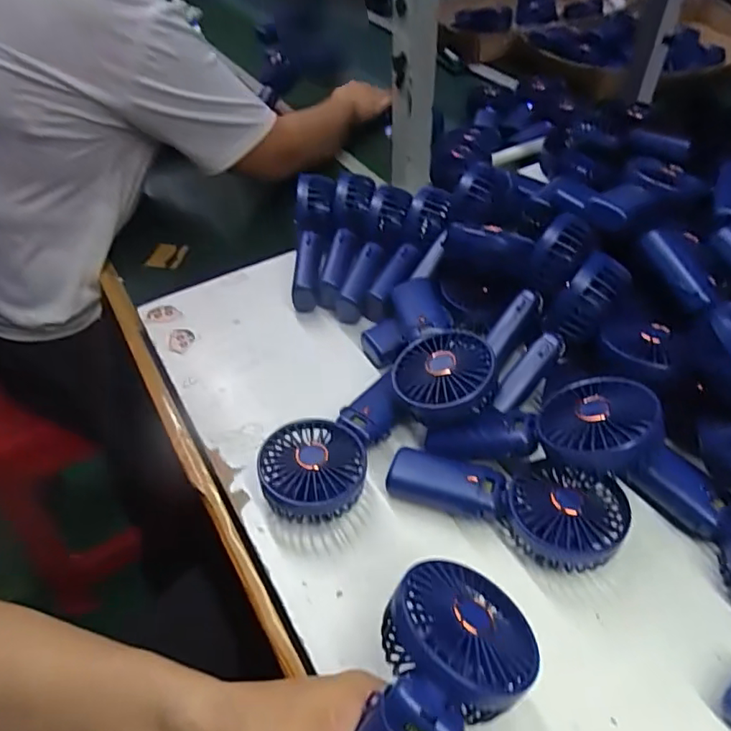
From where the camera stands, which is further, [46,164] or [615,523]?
[46,164]

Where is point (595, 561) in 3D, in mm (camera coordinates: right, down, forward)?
(166, 141, 407)

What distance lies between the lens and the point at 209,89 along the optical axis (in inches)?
28.71

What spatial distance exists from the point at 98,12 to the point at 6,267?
324 millimetres

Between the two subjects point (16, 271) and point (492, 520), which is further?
point (16, 271)

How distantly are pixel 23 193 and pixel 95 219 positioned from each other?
8.5 cm

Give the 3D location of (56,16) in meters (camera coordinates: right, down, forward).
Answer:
(-0.351, -0.396, 0.654)

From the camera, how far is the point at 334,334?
0.63 metres

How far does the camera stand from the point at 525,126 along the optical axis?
1041 millimetres

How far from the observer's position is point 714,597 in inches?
16.66

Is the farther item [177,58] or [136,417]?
[136,417]

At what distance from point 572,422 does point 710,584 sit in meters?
0.16

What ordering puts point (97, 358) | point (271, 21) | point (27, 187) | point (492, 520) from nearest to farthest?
point (492, 520), point (27, 187), point (97, 358), point (271, 21)

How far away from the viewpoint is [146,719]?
0.31 m

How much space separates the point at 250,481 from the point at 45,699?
0.21 m

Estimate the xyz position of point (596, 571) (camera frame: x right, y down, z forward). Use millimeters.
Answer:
(178, 159, 435)

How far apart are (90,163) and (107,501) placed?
0.67m

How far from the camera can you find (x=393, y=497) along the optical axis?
1.563 ft

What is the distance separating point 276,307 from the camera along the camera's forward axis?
0.66 meters

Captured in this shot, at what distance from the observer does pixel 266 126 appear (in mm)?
799

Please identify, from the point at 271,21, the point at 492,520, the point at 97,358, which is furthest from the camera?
the point at 271,21

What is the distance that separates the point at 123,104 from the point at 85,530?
0.82 meters

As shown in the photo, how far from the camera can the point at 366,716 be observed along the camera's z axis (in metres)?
0.28
